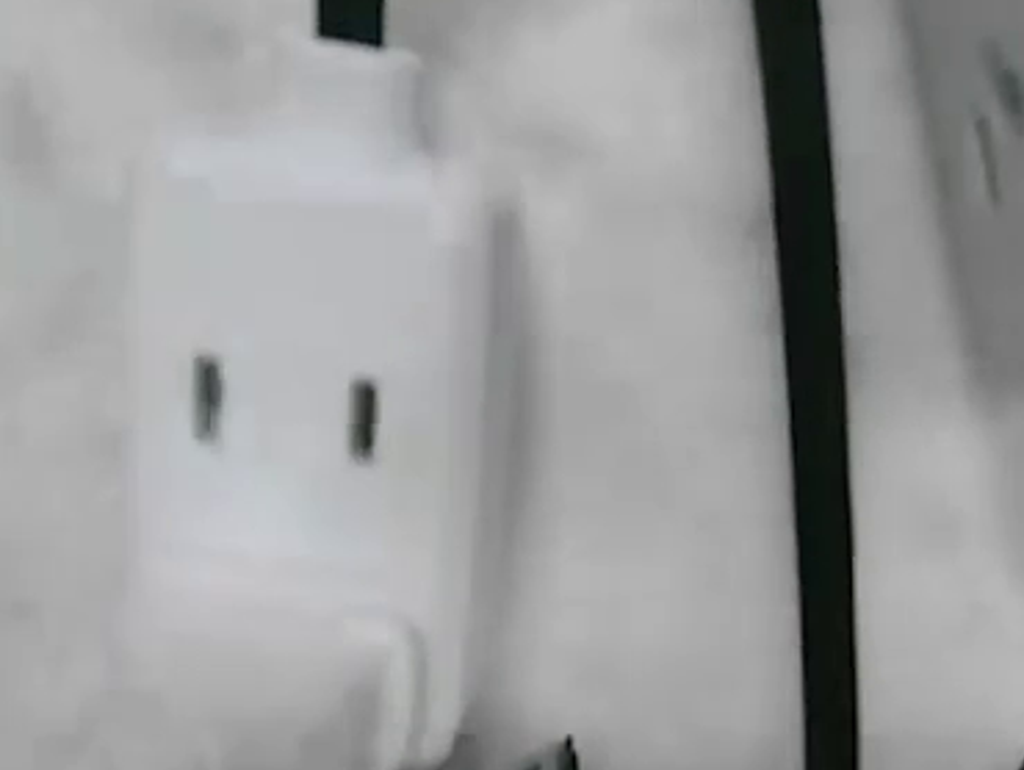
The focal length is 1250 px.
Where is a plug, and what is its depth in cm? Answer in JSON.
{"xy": [316, 416], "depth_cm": 11.1}
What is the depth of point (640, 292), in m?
0.118
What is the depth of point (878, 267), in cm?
11.6
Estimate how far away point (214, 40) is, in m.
0.112
